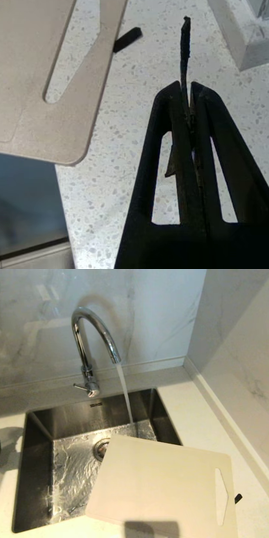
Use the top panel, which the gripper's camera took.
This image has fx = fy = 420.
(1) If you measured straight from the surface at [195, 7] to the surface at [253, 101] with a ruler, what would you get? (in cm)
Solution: 11 cm
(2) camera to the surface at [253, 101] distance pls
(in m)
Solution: 0.34 m
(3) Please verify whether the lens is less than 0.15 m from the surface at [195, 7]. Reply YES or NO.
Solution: NO
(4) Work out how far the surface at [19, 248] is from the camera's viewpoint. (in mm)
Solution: 1085 mm
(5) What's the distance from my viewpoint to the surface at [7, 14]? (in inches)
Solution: 15 in
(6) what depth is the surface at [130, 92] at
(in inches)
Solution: 14 in
